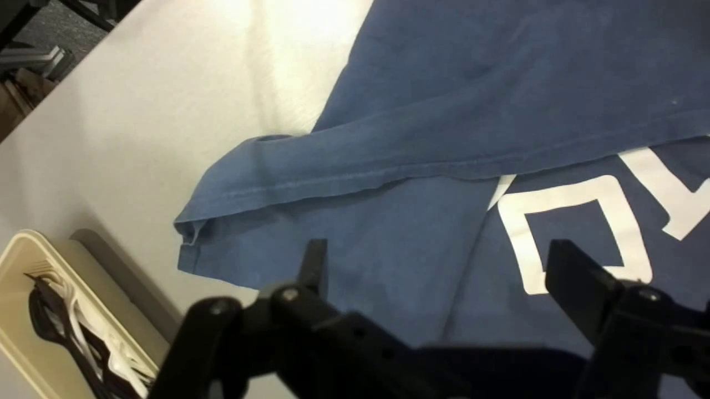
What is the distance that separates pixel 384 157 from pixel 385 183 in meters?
0.021

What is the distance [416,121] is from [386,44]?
56mm

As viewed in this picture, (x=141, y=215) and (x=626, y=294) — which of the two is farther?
(x=141, y=215)

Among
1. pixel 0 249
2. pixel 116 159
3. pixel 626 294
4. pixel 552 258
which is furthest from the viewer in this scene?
pixel 0 249

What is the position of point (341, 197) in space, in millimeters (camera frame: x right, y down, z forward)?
(-12, -3, 318)

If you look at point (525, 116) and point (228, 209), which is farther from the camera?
point (228, 209)

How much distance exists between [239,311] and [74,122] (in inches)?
15.01

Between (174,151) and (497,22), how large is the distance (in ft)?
0.916

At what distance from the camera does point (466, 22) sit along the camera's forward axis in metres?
0.264

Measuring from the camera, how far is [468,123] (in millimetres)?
278

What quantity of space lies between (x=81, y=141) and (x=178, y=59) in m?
0.139

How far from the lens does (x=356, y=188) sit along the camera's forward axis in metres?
0.302

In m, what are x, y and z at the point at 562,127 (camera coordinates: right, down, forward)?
(0.132, -0.048, 0.262)

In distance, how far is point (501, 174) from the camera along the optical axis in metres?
0.279

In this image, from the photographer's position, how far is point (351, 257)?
12.86 inches

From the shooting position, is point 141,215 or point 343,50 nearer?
point 343,50

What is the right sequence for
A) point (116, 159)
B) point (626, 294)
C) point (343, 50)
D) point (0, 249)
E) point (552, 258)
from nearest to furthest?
1. point (626, 294)
2. point (552, 258)
3. point (343, 50)
4. point (116, 159)
5. point (0, 249)

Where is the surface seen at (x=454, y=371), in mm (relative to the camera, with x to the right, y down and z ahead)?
(20, 35, 83)

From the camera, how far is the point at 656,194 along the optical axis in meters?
0.257

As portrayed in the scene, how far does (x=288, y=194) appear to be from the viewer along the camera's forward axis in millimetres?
307

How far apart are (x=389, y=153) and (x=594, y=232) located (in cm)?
14.7

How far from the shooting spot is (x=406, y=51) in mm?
278

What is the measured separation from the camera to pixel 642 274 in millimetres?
269
